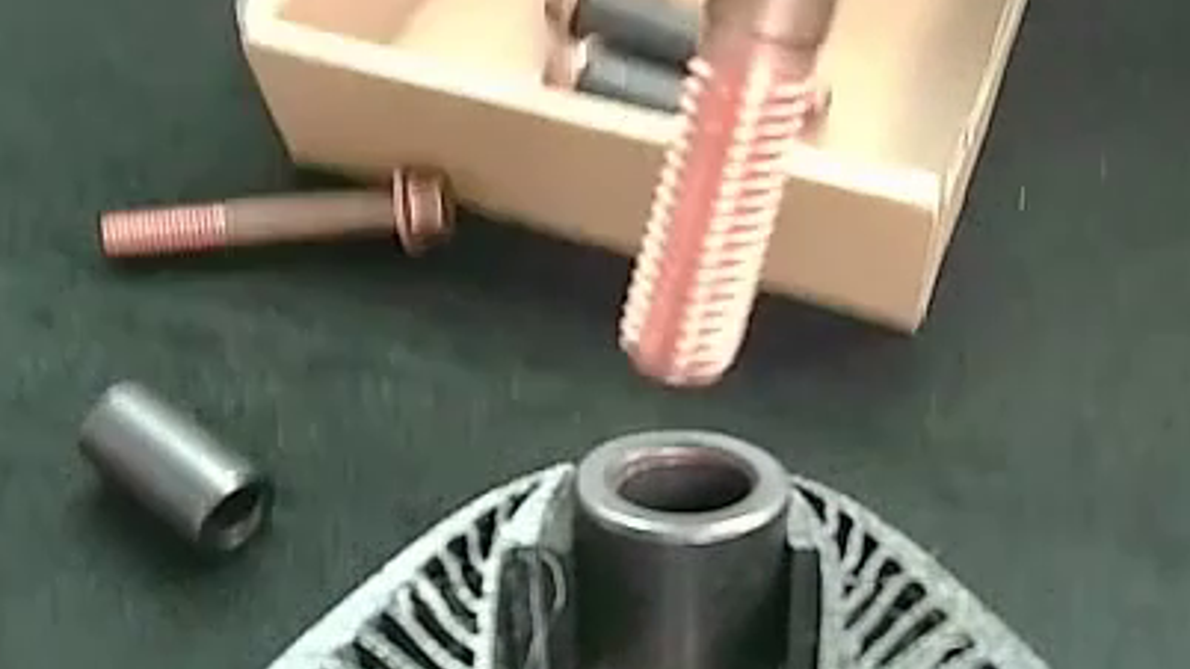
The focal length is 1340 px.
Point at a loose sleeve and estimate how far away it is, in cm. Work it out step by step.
Location: (173, 472)
Edge pixels: (95, 402), (254, 531)
Size in pixels = √((254 - 95)² + (531 - 402)²) = 205 px
Actual size ≈ 3.9 cm
Depth = focal length × actual size / size in pixels = 1340 × 3.9 / 205 = 25.5 cm
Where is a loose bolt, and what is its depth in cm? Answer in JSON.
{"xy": [261, 223], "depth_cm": 30.1}
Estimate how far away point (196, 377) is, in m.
0.284
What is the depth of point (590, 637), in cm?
12.0
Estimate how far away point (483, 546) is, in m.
0.116
